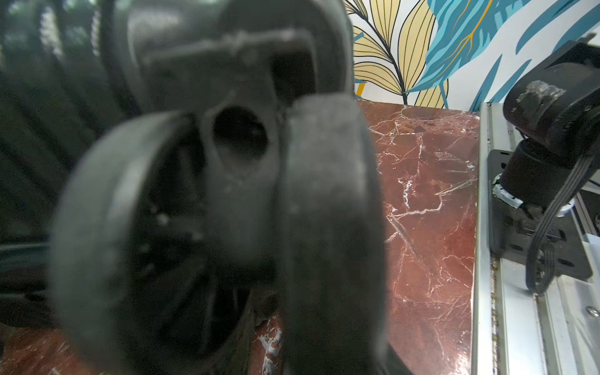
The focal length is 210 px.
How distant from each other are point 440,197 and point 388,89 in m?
0.389

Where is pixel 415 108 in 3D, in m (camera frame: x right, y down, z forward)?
(0.278, -0.176, 0.504)

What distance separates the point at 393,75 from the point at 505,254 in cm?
47.3

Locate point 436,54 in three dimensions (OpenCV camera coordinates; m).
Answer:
(0.311, -0.281, 0.477)

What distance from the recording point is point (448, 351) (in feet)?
0.554

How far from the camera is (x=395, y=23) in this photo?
1.583 feet

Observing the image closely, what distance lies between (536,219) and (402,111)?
13.03 inches

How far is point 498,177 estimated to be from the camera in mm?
280

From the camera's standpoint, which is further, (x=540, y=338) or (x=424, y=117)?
(x=424, y=117)

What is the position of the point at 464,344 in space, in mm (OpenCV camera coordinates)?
(135, 121, 171)

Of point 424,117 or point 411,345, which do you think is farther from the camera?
point 424,117

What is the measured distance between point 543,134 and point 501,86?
1.155 feet

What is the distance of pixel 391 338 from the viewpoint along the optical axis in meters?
0.179

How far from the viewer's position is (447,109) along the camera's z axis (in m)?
0.478

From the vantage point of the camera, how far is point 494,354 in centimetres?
16.5

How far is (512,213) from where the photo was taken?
0.247m

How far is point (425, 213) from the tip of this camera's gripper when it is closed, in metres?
0.240

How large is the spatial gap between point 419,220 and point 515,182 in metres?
0.112

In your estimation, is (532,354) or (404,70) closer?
(532,354)

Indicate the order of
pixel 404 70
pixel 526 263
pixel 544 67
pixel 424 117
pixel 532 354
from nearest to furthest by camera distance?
pixel 532 354, pixel 526 263, pixel 544 67, pixel 424 117, pixel 404 70

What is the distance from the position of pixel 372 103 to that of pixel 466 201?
351 millimetres

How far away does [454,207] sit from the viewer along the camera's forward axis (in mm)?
274

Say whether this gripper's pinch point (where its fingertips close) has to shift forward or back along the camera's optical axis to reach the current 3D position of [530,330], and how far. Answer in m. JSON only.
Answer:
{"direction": "forward", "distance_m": 0.078}

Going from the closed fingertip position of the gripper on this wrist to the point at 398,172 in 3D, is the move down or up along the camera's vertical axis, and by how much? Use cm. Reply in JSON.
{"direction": "up", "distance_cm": 7.2}

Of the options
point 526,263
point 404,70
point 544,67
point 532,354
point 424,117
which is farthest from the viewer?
point 404,70

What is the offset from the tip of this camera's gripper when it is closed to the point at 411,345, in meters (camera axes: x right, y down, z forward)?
(0.092, 0.073, 0.079)

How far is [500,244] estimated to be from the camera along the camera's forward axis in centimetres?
22.1
